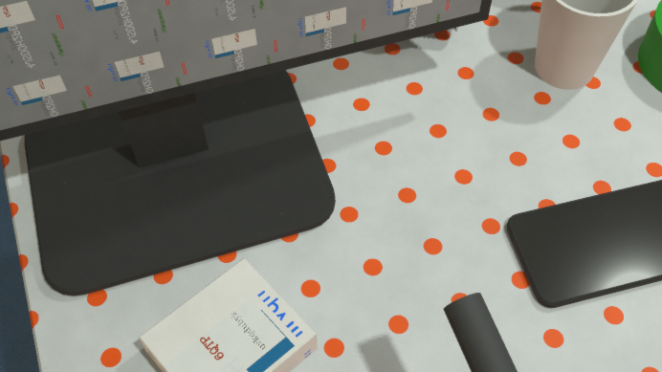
(1) Find the distance between the box at (229, 343) and the camera.
A) 29.6 cm
B) 53.2 cm
C) 16.4 cm
Solution: B)
(2) Where along the depth axis is the phone at (621, 240), counting from the camera?
A) 84.3 cm
B) 59.0 cm
C) 120.6 cm
D) 41.2 cm
Solution: B)
(3) How far away does the surface at (165, 28) sit from the point where this was shot?
A) 25.7 cm
B) 50.8 cm
C) 100.6 cm
D) 13.0 cm
Solution: B)
(4) For the monitor at (147, 64) and the surface at (59, 174), which is farther from the camera?
A) the monitor at (147, 64)
B) the surface at (59, 174)
Solution: B)
(5) How far does the cup at (576, 31) sit from the box at (229, 343)?
A) 15.8 cm
B) 34.7 cm
C) 23.4 cm
Solution: B)
(6) From the camera, how far is the cup at (576, 31)?
A) 128.6 cm
B) 61.2 cm
Solution: B)
(7) Distance of the surface at (562, 212) from the lens?
A) 19.9 cm
B) 105.2 cm
C) 34.6 cm
D) 60.3 cm
Solution: D)
(8) Tell me the distance from the camera to the surface at (384, 34).
A) 34.9 cm
B) 57.7 cm
Solution: B)
